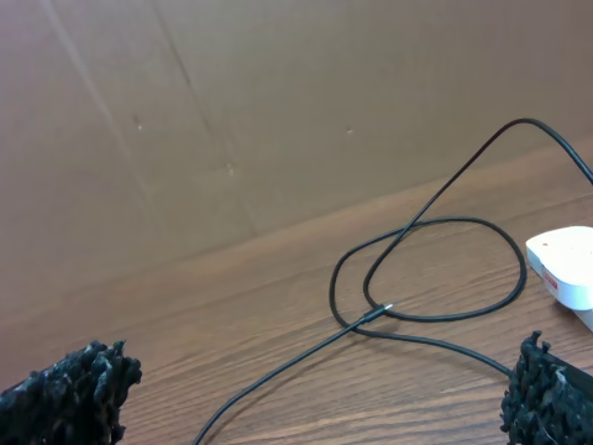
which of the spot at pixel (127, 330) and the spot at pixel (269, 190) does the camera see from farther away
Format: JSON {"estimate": "spot at pixel (269, 190)"}
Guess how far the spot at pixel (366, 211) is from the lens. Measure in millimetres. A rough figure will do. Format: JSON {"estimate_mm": 591}
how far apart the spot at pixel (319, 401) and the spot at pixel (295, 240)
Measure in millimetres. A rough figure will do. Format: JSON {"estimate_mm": 299}
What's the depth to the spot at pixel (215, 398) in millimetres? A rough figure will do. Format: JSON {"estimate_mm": 367}
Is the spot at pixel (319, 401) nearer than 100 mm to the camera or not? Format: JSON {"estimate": false}
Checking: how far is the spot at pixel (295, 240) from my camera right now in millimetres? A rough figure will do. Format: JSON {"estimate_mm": 594}
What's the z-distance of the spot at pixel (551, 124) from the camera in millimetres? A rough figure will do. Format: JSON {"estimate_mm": 556}
